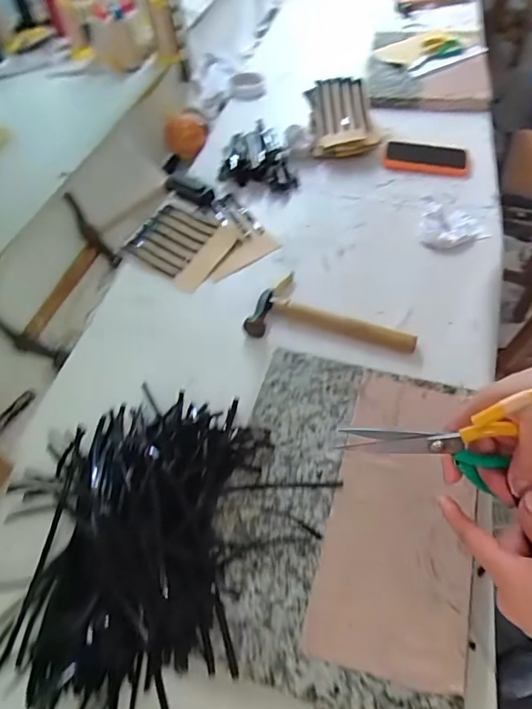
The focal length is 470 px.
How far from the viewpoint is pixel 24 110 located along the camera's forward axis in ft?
3.955

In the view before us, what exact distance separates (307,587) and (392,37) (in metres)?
1.373

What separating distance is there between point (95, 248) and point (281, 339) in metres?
0.401

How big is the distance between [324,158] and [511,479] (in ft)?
2.591

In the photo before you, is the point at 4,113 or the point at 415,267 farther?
the point at 4,113

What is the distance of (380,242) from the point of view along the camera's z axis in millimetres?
815

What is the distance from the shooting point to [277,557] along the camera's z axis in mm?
500

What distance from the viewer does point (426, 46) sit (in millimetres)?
1224

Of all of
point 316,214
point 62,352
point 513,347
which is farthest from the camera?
point 513,347

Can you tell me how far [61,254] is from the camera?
876 mm

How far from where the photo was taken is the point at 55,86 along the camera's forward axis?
1139 mm

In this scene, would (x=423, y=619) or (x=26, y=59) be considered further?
(x=26, y=59)

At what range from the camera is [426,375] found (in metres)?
0.659

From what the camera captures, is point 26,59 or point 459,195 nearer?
point 459,195

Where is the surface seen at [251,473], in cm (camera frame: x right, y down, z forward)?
(-1.7, 14.0, 55.5)

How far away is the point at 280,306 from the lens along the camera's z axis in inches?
28.19

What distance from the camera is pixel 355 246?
31.74 inches

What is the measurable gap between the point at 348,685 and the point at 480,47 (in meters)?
1.422

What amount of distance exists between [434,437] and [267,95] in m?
1.147

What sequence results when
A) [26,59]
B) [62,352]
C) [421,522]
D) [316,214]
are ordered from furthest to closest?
[26,59], [316,214], [62,352], [421,522]

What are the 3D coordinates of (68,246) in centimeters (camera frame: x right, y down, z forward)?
(-36.4, -20.0, 86.6)

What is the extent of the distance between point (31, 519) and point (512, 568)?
1.643 ft

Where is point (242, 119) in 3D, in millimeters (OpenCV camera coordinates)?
(-58, -585, 1169)
